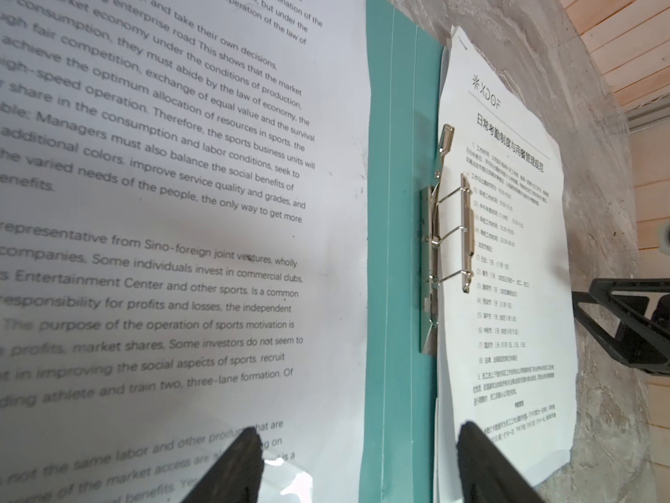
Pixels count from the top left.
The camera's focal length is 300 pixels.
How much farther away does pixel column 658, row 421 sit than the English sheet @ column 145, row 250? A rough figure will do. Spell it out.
Forty centimetres.
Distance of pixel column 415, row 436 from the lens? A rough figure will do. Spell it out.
Seventeen centimetres.
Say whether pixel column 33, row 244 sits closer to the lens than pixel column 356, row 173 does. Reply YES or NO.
YES.
